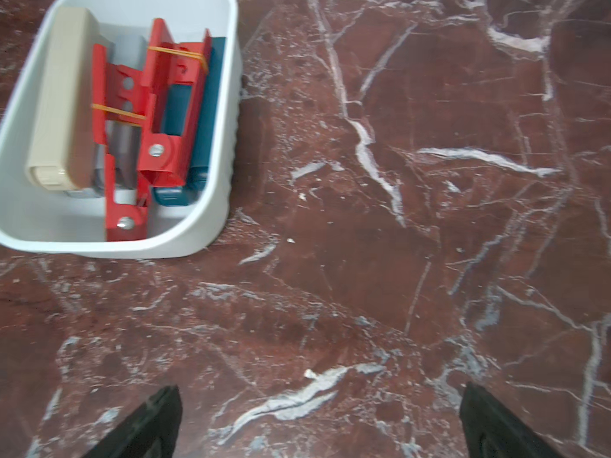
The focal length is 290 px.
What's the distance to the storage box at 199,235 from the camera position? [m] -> 0.215 metres.
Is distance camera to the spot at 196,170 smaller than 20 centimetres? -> No.
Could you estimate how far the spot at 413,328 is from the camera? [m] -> 0.225 metres.
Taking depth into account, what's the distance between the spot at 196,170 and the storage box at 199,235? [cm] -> 6.0 centimetres.
